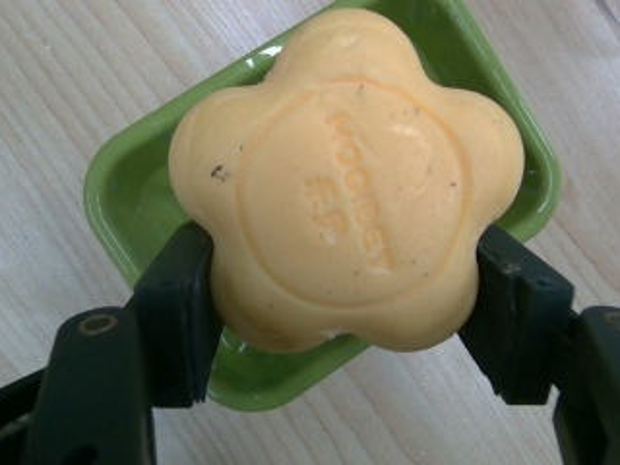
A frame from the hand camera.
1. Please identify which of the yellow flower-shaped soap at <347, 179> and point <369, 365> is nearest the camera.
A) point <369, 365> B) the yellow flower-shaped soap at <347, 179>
B
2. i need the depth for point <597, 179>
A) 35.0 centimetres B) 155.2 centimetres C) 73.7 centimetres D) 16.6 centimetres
D
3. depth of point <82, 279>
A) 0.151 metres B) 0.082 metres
A
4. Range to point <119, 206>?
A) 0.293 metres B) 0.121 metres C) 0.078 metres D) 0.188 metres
B
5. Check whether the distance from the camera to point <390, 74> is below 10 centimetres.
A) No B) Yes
B
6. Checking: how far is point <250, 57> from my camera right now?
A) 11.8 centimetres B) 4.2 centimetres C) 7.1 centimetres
A
